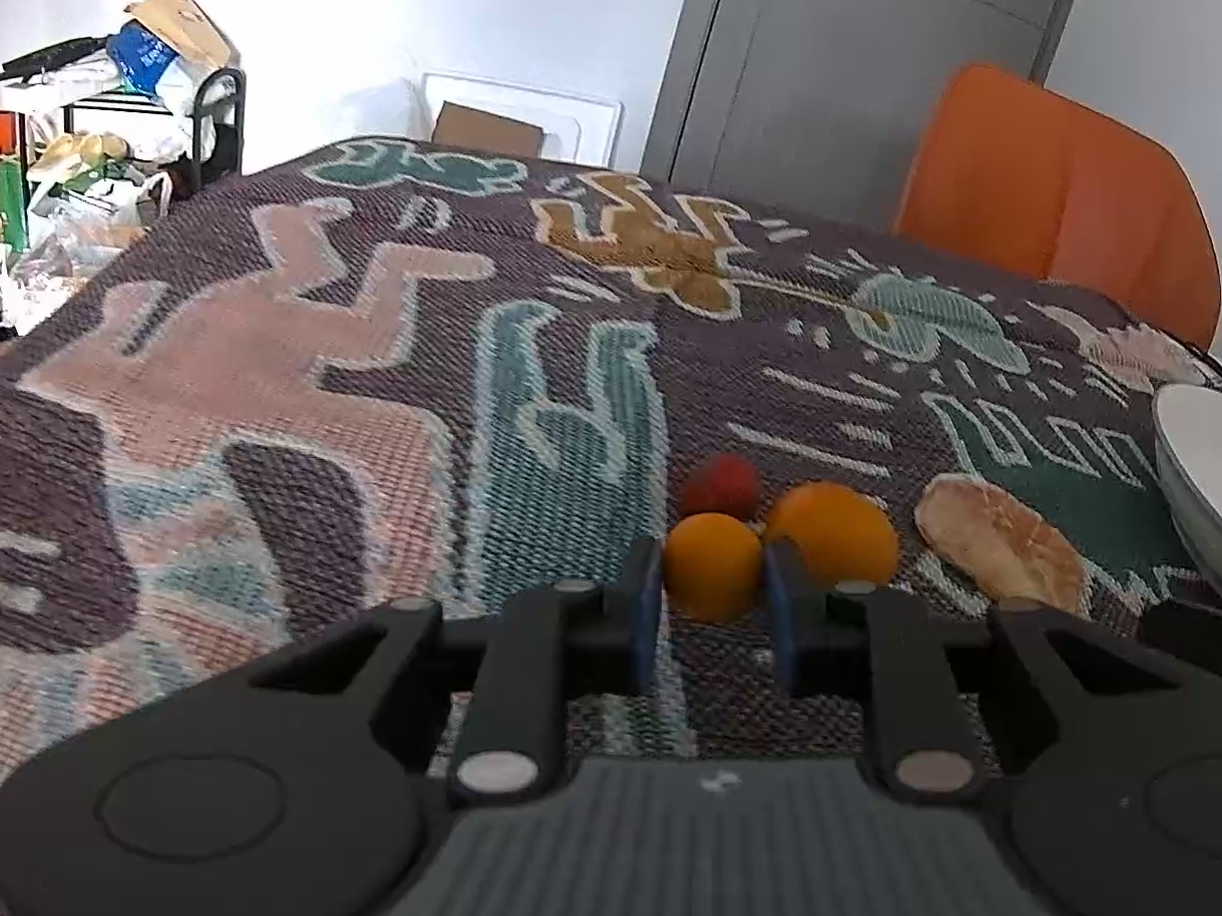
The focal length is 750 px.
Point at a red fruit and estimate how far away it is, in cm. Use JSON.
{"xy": [722, 483], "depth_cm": 21.1}
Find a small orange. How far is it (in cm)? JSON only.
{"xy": [713, 566], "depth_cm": 13.4}
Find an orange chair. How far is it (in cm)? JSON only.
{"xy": [1055, 188], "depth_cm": 79.4}
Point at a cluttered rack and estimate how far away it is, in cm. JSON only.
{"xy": [114, 108], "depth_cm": 119.9}
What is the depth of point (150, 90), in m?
1.145
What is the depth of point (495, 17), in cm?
143.2
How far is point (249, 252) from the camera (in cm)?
27.6
